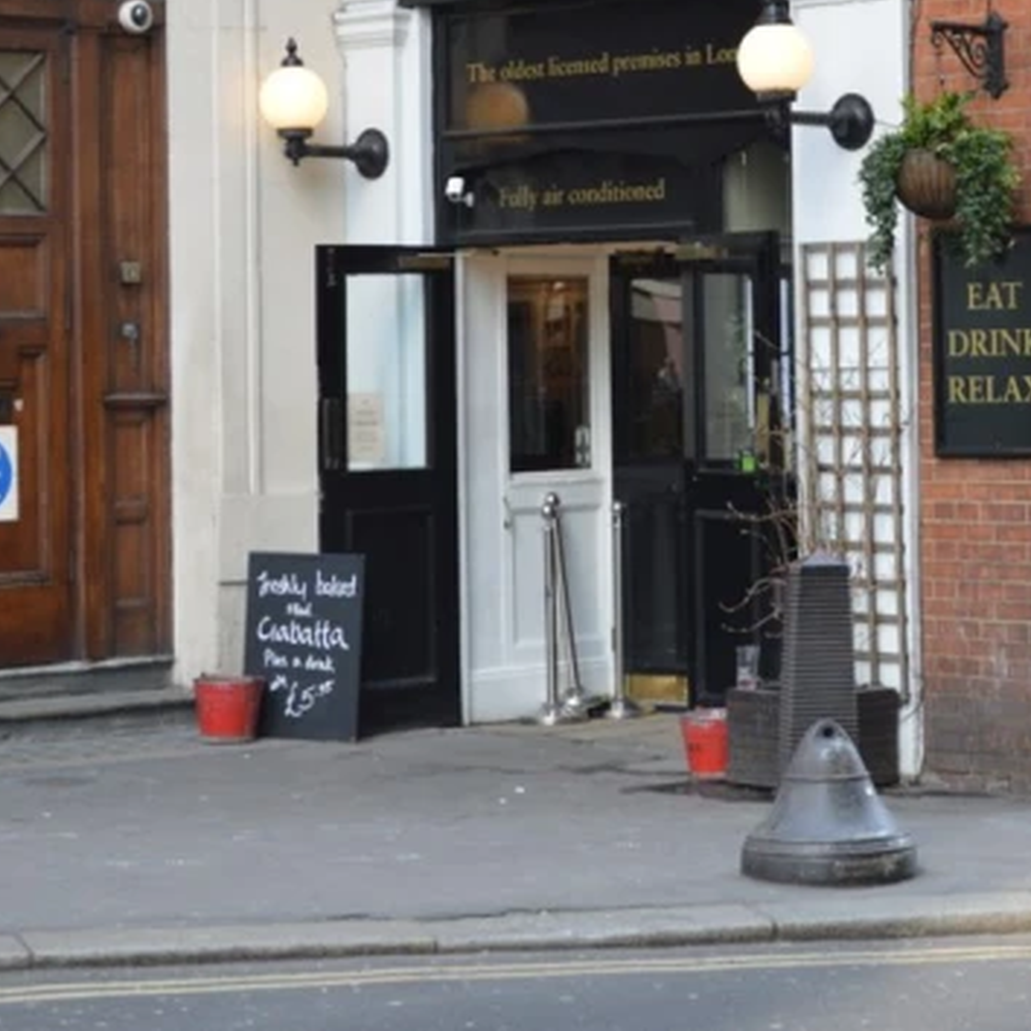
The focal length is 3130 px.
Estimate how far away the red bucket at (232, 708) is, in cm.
1452.3
